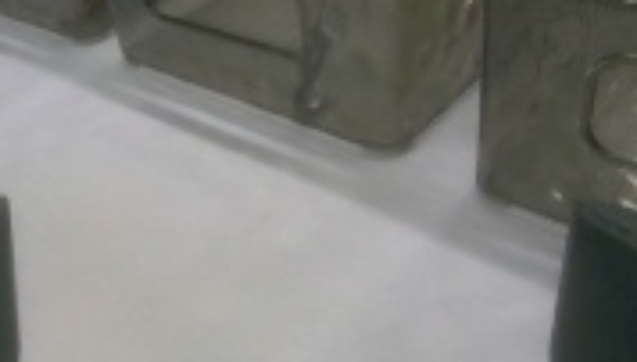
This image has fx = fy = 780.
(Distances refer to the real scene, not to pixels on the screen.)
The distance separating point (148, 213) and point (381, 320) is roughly 9.2 cm.
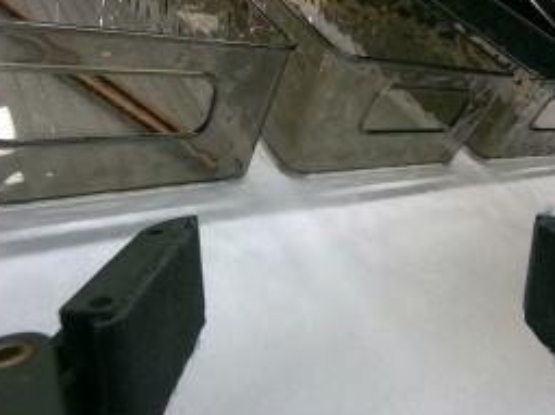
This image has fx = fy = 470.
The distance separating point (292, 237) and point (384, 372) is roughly 7.7 cm.
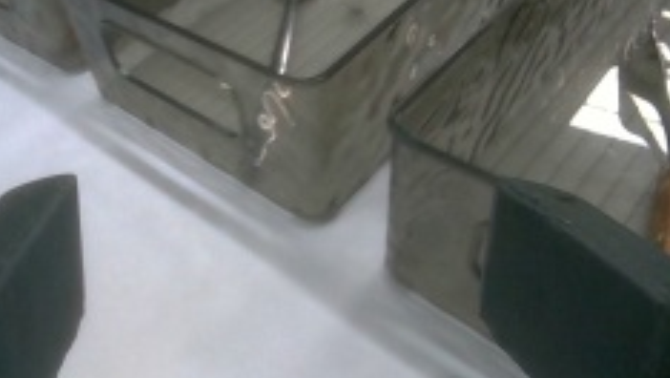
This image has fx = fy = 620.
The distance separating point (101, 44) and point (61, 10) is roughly 5.1 cm.
